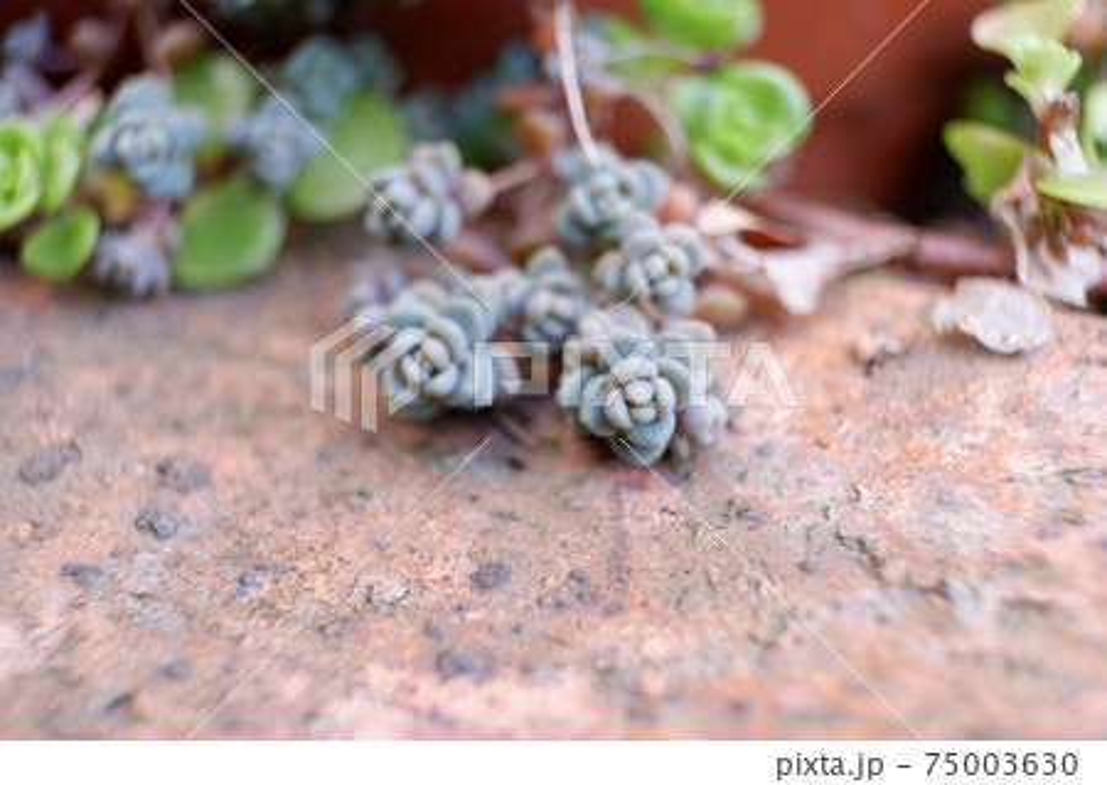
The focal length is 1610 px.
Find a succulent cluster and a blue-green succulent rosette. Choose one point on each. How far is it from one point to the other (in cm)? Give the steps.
Succulent cluster: pixel (643, 387), depth ≈ 13.8 cm
Blue-green succulent rosette: pixel (441, 355), depth ≈ 14.6 cm
Difference across the image ≈ 1.8 cm
Depth difference = 14.6 - 13.8 = 0.8 cm
Distance = √(difference across the image² + depth difference²) = √(1.8² + 0.8²) = 2.0 cm
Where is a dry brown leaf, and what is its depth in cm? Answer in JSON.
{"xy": [995, 316], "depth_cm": 15.2}
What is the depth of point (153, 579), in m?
0.136
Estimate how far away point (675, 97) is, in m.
0.180
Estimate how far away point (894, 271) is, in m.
0.176
